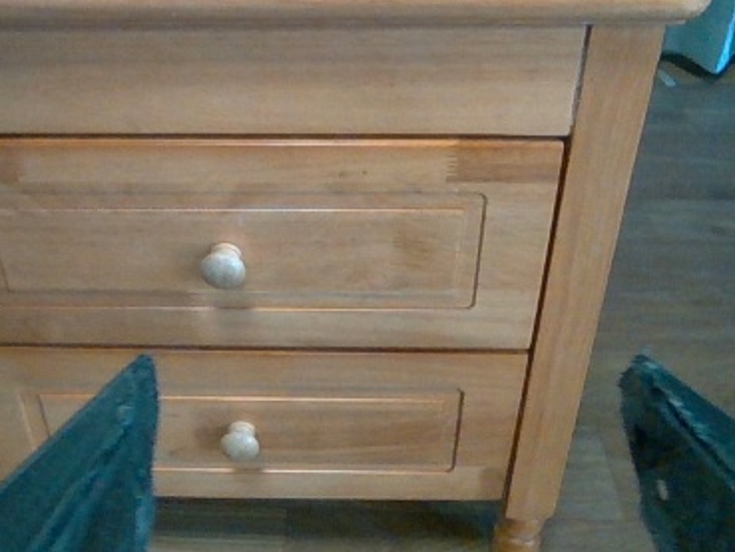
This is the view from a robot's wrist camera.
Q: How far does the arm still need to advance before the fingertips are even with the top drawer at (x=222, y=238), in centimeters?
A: 31.4 centimeters
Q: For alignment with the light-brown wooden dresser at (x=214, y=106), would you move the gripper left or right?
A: left
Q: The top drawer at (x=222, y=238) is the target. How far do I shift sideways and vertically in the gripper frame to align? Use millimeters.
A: 61 millimeters left, then 183 millimeters down
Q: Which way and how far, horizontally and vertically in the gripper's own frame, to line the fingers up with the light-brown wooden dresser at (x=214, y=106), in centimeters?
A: 6.1 centimeters left, then 10.0 centimeters down
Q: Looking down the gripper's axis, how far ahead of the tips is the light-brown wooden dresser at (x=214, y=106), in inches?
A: 12.4 inches
